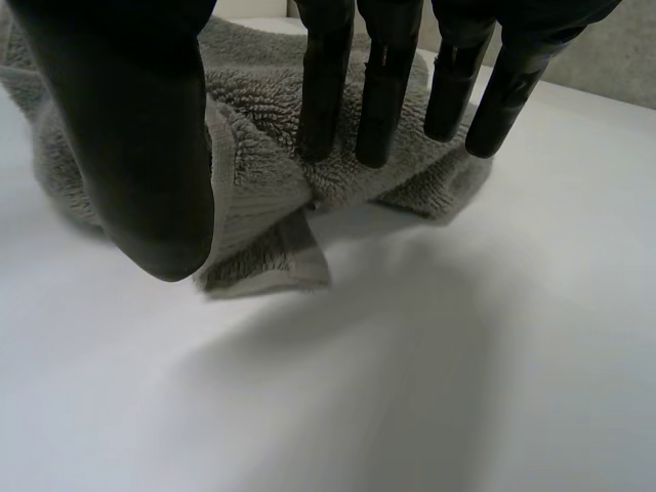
How much distance separates the camera from point (x=621, y=211)?
A: 37.7 centimeters
B: 25.1 centimeters
C: 56.7 centimeters
-> A
which is nearer, point (x=587, y=55) or point (x=550, y=127)
A: point (x=587, y=55)
B: point (x=550, y=127)
-> B
How far does point (x=597, y=103) sit from point (x=585, y=144)?
A: 19.2 centimeters
B: 27.5 centimeters
C: 9.4 centimeters
D: 13.4 centimeters
-> D
